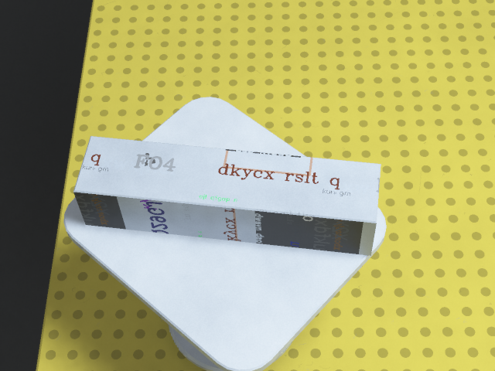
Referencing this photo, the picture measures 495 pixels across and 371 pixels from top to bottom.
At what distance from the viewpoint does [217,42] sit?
799 millimetres

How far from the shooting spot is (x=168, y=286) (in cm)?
50.7

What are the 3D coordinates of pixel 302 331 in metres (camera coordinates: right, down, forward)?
(0.041, 0.108, 0.634)

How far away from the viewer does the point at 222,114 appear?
57.8cm

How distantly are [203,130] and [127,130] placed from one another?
0.19 metres

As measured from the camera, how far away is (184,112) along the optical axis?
58.0 cm

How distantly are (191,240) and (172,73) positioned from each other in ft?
0.95

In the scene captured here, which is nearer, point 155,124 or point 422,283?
point 422,283

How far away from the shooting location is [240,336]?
488 millimetres

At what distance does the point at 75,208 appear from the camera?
54.0 cm

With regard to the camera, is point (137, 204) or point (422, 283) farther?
point (422, 283)

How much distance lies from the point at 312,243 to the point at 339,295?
150 mm

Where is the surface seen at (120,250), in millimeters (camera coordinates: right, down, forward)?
(-77, 40, 522)

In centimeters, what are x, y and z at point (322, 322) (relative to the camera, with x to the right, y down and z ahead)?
(5.5, 10.2, 63.7)

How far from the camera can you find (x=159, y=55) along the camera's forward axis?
0.79 m

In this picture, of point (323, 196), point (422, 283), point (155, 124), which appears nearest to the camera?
point (323, 196)

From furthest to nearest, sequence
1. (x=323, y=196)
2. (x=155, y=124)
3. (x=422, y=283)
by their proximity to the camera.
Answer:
(x=155, y=124) > (x=422, y=283) > (x=323, y=196)

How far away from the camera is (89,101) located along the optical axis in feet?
2.51

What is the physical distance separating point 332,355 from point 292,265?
0.14 metres

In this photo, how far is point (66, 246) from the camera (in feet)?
2.24

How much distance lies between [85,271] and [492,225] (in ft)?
1.06

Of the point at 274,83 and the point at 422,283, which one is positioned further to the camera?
the point at 274,83

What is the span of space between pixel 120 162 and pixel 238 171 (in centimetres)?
7.1
